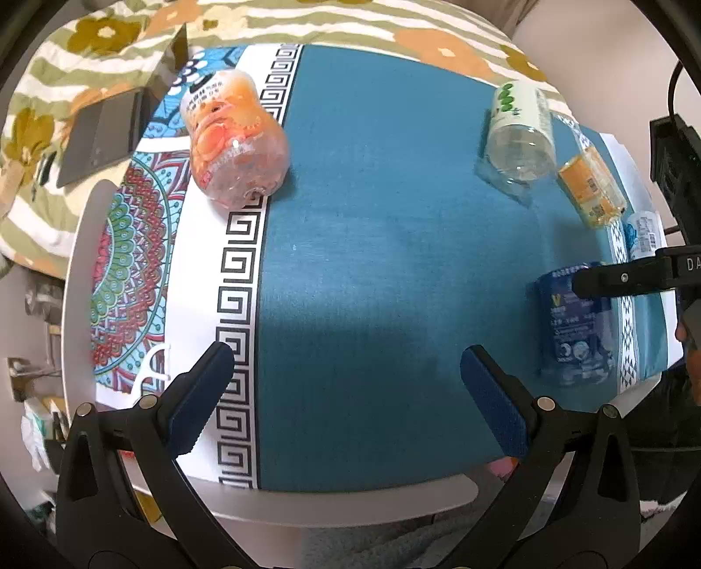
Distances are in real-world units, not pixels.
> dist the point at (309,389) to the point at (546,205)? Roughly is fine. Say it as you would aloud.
Twenty-six centimetres
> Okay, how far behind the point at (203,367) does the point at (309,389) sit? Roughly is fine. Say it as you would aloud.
Six centimetres
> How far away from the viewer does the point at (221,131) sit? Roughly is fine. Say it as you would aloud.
Eleven centimetres
